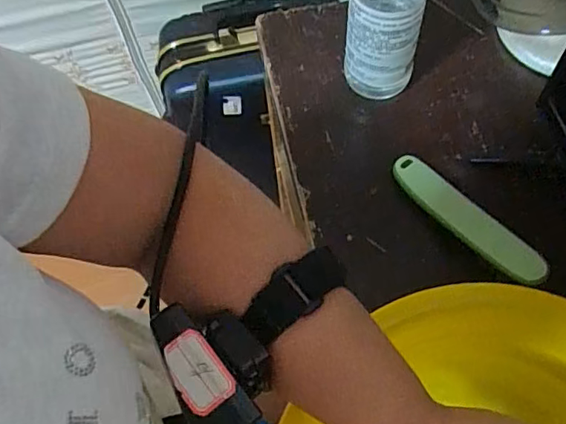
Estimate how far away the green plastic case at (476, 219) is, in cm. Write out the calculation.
Edges: (393, 163), (544, 281)
Real size ≈ 16.6 cm
Size in pixels = √((544 - 393)² + (281 - 163)²) = 192 px
Focal length ≈ 530 px
Distance = focal length · real size / size in pixels = 530 · 16.6 / 192 = 45.8 cm
